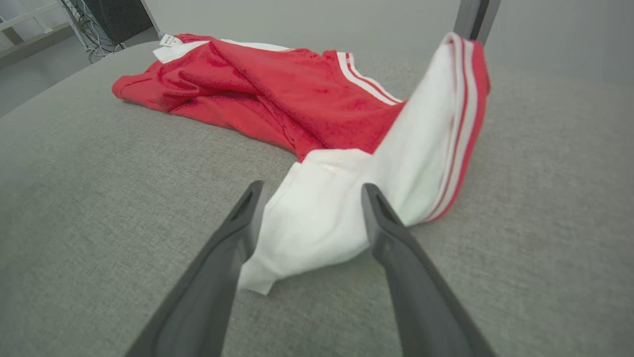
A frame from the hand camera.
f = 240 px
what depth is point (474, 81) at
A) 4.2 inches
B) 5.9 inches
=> A
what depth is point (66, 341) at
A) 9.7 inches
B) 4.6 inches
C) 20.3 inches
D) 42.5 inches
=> B
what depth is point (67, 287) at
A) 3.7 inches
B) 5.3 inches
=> B
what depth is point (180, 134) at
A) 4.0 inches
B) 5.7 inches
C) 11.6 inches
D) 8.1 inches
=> D
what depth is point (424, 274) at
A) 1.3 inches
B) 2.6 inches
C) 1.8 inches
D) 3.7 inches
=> B
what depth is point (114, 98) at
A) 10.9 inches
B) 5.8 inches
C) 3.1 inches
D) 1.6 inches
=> A
